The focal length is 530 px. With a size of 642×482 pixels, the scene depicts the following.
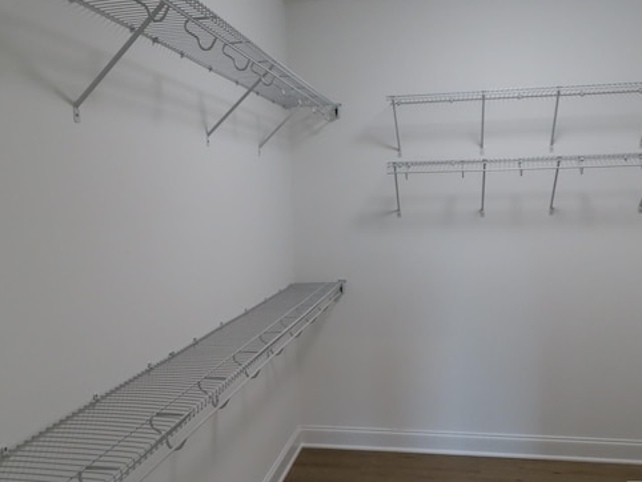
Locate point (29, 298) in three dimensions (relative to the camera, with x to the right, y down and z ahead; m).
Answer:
(-0.63, 0.13, 1.17)

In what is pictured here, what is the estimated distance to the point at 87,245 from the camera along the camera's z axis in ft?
4.47

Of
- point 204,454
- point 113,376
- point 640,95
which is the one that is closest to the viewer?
point 113,376

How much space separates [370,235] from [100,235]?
1.84m

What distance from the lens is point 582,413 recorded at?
2.83m

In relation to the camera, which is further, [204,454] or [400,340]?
[400,340]

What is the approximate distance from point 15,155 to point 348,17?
2289 mm

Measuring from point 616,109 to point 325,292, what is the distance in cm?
180

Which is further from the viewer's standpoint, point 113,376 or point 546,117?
point 546,117

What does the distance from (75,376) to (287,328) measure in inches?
32.7

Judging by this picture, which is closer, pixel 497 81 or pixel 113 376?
pixel 113 376

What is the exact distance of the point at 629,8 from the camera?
265 centimetres

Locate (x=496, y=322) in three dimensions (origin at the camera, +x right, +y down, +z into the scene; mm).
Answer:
(979, 457, 2902)

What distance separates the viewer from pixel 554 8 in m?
2.73

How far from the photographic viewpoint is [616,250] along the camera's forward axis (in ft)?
8.99

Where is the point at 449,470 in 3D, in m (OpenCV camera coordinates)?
(0.69, 1.23, 2.79)

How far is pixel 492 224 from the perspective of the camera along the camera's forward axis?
9.40ft

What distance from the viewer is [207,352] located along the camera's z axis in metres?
1.78

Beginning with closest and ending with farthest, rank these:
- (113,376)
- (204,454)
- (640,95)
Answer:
(113,376) → (204,454) → (640,95)

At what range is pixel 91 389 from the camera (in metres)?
1.36

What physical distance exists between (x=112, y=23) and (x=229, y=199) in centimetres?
92

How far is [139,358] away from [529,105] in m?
2.32

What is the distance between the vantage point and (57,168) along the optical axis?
126 centimetres
